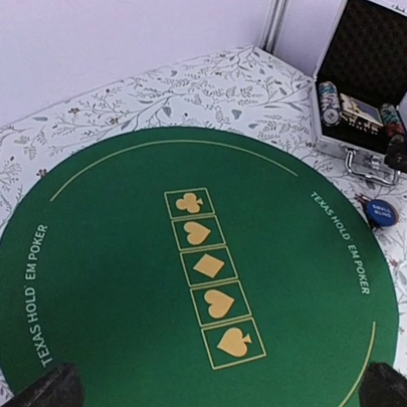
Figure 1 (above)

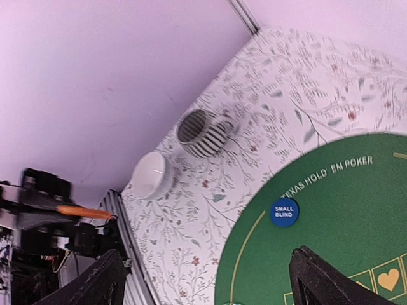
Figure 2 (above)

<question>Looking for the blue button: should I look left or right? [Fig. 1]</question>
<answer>right</answer>
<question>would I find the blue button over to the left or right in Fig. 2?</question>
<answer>right</answer>
